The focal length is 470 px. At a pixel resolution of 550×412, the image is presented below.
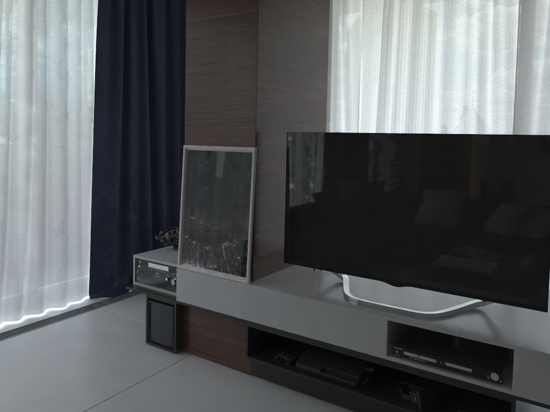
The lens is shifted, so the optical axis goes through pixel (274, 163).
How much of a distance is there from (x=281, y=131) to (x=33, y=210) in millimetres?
1849

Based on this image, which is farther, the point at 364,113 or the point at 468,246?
the point at 364,113

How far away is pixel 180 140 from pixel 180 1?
49.4 inches

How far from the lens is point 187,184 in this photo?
2.69 m

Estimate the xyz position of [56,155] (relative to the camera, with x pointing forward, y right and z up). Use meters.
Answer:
(3.34, -1.54, 0.06)

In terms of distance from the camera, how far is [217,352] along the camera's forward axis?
2624 millimetres

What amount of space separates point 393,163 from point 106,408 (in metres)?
1.74

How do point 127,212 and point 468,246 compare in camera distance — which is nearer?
point 468,246

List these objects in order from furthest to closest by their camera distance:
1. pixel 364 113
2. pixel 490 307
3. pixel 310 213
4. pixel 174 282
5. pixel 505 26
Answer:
1. pixel 364 113
2. pixel 505 26
3. pixel 174 282
4. pixel 310 213
5. pixel 490 307

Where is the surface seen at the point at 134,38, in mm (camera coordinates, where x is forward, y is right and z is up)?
(3819, -1131, 1010)

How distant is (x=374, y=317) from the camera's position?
6.75 feet

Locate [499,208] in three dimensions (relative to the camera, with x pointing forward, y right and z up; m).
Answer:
(1.96, 0.93, -0.19)

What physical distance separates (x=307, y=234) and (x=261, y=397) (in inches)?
32.2

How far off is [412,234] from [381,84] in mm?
1683

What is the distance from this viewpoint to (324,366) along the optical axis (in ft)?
7.32

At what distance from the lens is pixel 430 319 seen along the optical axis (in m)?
2.00

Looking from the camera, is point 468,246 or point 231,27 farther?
point 231,27

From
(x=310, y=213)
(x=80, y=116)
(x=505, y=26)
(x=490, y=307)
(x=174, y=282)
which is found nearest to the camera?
(x=490, y=307)

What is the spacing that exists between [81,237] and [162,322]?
117 centimetres

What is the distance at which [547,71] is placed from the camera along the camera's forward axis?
9.67 feet

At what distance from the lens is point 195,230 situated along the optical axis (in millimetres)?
2646

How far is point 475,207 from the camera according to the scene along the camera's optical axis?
201 centimetres

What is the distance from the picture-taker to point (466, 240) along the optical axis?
2037mm
